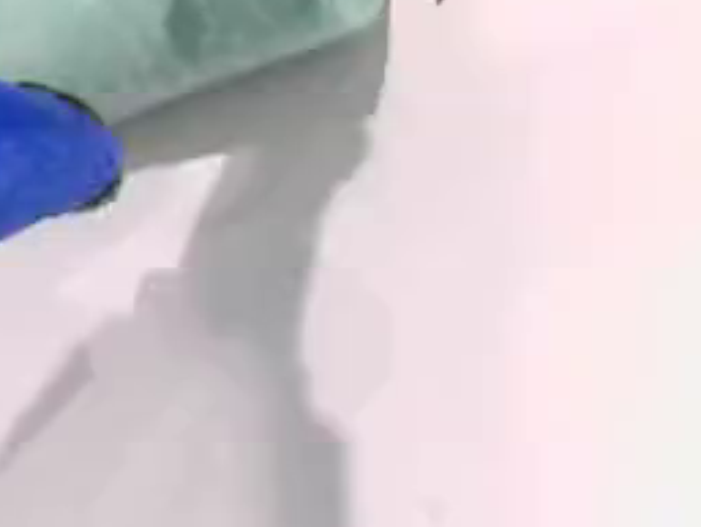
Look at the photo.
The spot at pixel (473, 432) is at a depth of 14.7 cm.
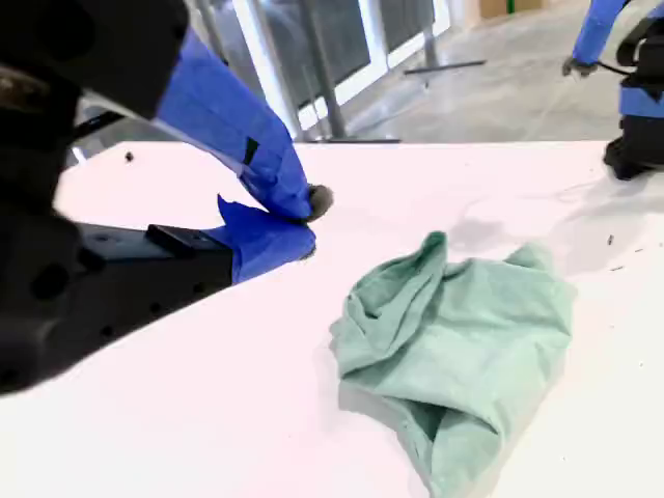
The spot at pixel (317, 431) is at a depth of 24.4 cm.
